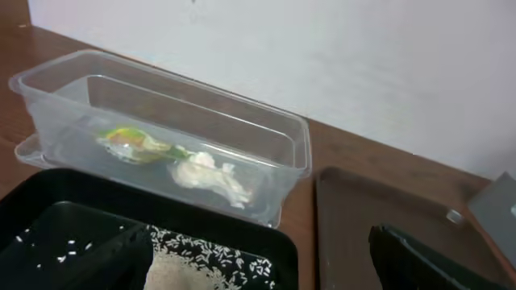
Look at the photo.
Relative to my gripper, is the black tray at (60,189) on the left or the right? Left.
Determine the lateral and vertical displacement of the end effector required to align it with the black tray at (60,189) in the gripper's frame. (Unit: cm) Left: 20.4 centimeters, down: 8.5 centimeters.
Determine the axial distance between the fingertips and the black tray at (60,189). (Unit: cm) 14.6 centimeters.
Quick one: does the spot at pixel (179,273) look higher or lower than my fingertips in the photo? Lower.
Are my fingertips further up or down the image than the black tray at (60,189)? Down.
